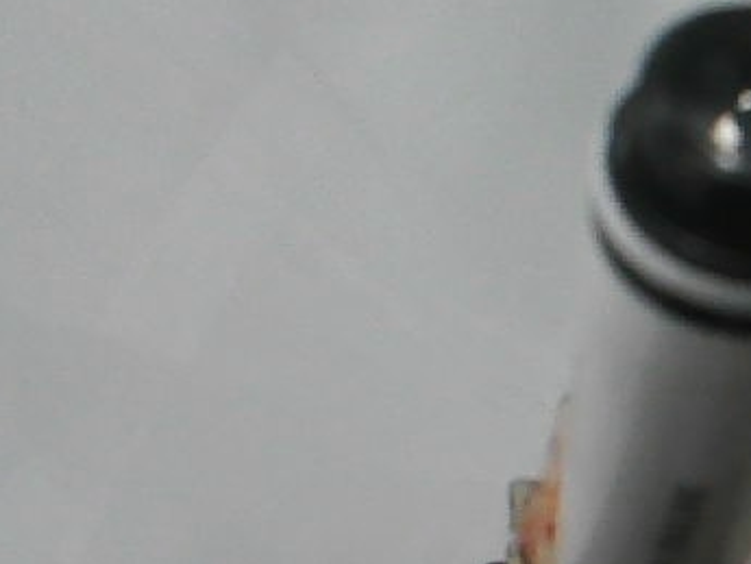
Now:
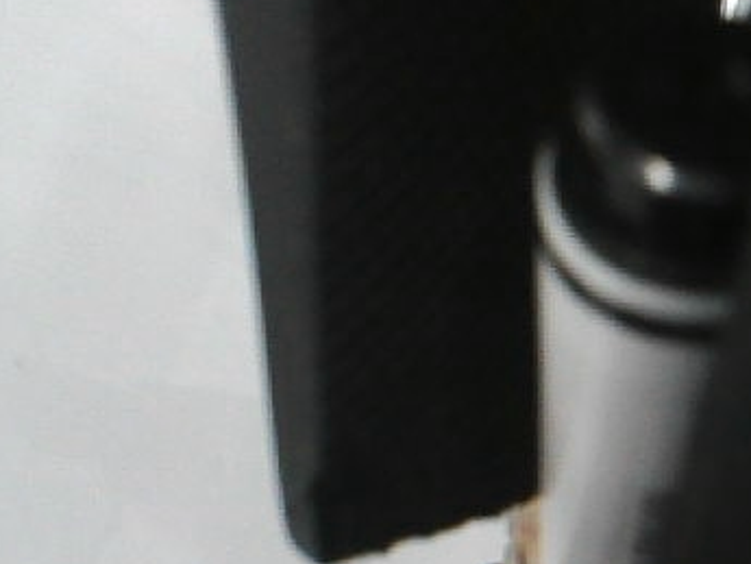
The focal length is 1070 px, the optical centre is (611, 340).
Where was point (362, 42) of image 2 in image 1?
moved
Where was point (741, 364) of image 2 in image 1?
moved
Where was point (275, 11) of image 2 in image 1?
moved
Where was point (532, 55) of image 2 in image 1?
moved
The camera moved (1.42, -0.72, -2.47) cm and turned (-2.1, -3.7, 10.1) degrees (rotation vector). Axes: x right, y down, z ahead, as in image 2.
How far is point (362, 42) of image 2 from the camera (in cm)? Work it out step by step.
In image 1: it moved, so can't triangulate
Depth ≈ 4.9 cm
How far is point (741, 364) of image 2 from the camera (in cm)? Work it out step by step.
In image 1: it moved, so can't triangulate
Depth ≈ 4.7 cm
